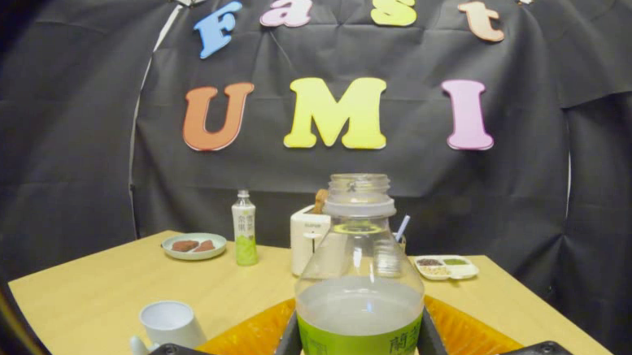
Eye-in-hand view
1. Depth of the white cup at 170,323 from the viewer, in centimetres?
Somewhere near 23.5 cm.
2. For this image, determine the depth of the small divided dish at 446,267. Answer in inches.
21.8 in or so.
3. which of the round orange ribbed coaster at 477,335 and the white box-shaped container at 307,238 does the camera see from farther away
The white box-shaped container.
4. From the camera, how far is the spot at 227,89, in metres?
The depth is 0.932 m.
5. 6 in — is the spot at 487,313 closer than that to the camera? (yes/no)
No.
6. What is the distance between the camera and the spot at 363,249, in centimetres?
Depth: 10.3 cm.
